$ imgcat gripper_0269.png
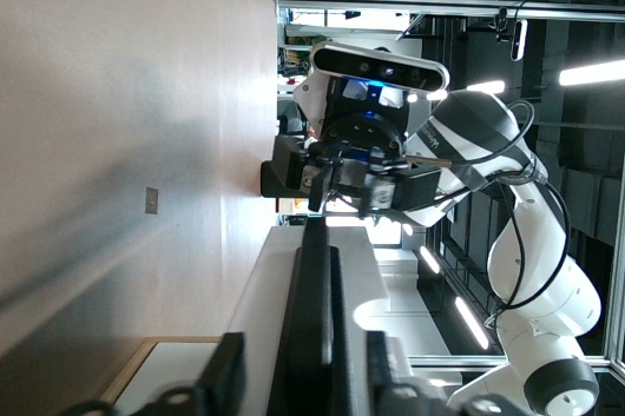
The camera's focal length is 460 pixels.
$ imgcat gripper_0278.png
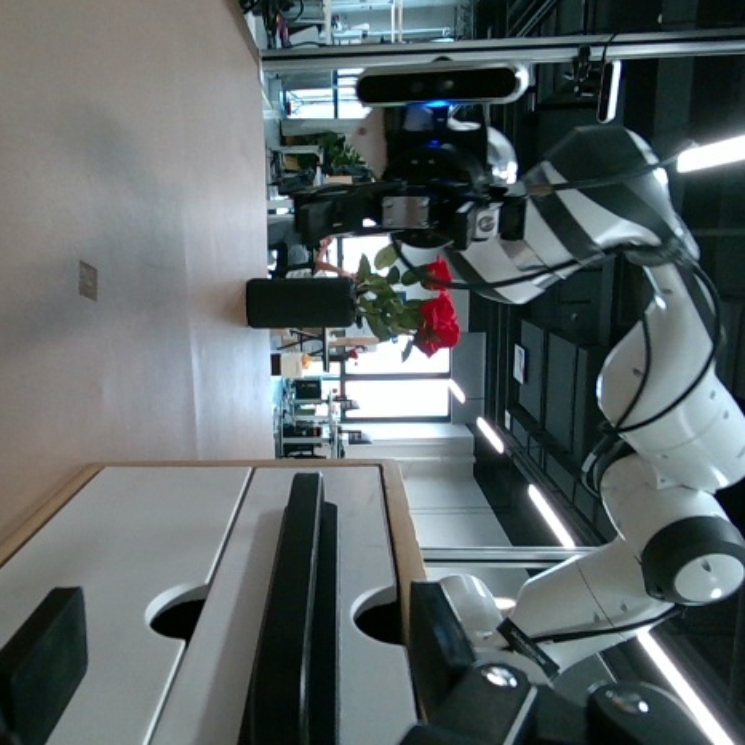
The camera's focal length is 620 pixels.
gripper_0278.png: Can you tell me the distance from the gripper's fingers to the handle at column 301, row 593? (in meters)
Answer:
approx. 0.049 metres
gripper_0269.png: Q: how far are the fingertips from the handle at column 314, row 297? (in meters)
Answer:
approx. 0.026 metres
